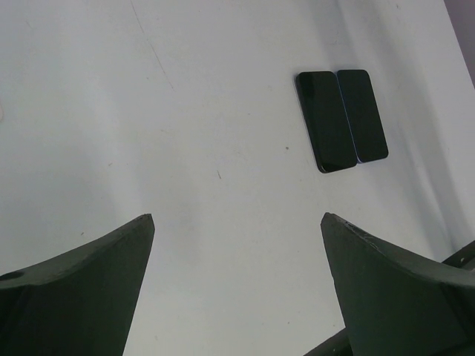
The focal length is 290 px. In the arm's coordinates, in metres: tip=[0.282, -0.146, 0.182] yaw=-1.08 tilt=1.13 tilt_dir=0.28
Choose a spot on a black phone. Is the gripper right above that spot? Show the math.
Black phone: at (322, 105)
Where the gripper would land: (171, 227)
Error right in the image ~ 0.205 m
Error up in the image ~ 0.174 m
Image right, in the arm's axes = (cos(yaw), sin(yaw)) = (cos(-1.08), sin(-1.08)) = (0.471, -0.882)
Image up, in the arm's axes = (-sin(yaw), cos(yaw)) = (0.882, 0.471)
Move = error right * image right + error up * image up = 0.205 * (0.471, -0.882) + 0.174 * (0.882, 0.471) = (0.250, -0.099) m
Goal = tip + move = (0.282, -0.146) + (0.250, -0.099) = (0.532, -0.245) m
Distance to move = sqrt(0.250**2 + (-0.099)**2) = 0.269 m
Lined up (within 0.02 m)? 0.269 >= 0.02, so no
